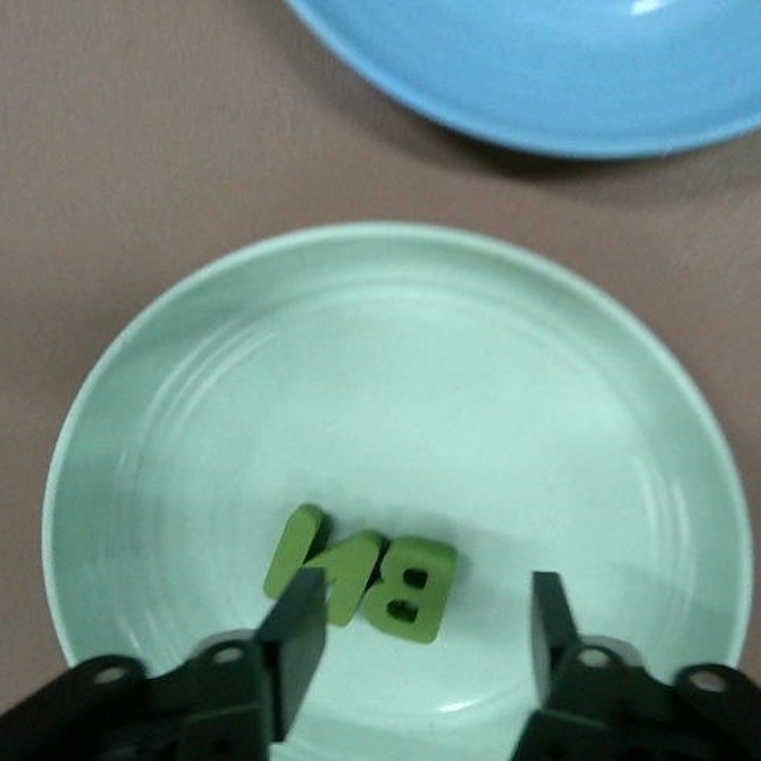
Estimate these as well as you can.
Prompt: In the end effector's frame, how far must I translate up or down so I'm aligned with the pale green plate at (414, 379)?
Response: 6 cm up.

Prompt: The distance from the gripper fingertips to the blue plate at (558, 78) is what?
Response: 15 cm.

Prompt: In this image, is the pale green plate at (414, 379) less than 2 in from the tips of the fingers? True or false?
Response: False.

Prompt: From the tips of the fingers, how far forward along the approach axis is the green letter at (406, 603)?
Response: 2 cm.

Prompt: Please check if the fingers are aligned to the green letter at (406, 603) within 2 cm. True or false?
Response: True.

